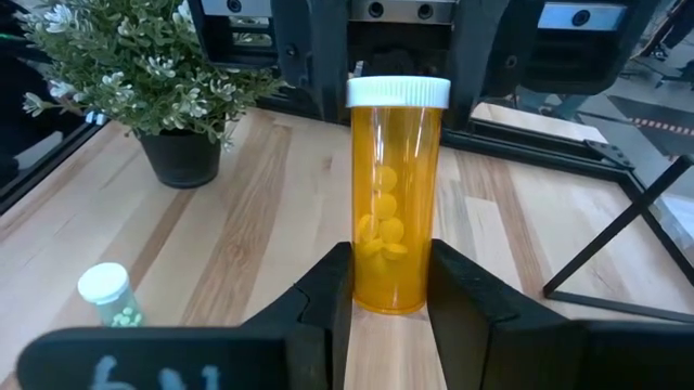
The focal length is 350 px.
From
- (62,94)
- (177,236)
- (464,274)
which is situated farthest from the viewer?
(177,236)

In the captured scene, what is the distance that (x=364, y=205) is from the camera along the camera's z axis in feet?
0.301

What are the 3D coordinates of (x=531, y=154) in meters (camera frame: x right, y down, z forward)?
(0.274, -0.066, 0.531)

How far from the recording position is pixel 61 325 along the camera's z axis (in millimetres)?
254

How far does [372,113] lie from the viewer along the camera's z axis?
8.5 centimetres

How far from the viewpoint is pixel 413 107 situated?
84 mm

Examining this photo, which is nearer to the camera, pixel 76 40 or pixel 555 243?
pixel 76 40

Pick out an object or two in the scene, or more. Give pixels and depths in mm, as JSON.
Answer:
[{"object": "small pale green bottle", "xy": [110, 295], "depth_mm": 219}, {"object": "orange bottle", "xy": [396, 195], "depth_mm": 89}, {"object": "pale striped wood table", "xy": [251, 232], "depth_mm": 348}, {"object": "green plant", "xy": [142, 54], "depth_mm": 250}]

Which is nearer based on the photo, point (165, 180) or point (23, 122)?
point (165, 180)

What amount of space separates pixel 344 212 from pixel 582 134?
515mm

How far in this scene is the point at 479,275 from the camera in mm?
79

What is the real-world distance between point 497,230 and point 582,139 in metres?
0.352

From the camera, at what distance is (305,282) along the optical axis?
76mm

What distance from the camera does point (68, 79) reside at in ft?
0.861

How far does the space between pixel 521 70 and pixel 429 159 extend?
0.079 meters

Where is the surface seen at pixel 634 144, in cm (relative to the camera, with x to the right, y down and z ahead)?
(215.3, -40.6, 264.2)

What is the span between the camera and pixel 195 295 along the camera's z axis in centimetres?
29.0

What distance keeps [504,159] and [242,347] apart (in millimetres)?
559
